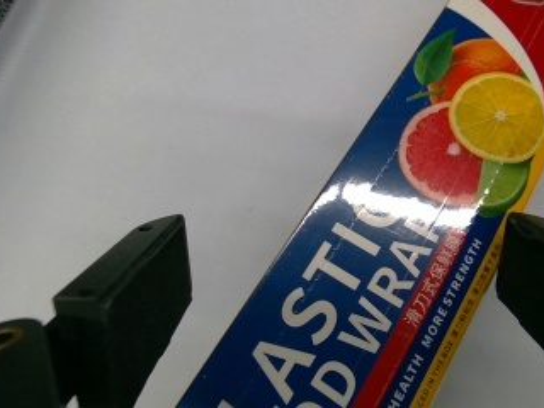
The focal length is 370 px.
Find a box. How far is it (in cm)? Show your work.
Location: (342, 337)
Endpoints: (342, 164), (495, 265)
Span in the image = √((495 - 342)² + (265 - 164)²) = 183 px
Physical span ≈ 4.8 cm
Distance = focal length × physical span / span in the image = 370 × 4.8 / 183 = 9.7 cm
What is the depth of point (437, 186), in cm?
10.3
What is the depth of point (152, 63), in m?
0.185
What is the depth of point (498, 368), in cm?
13.9
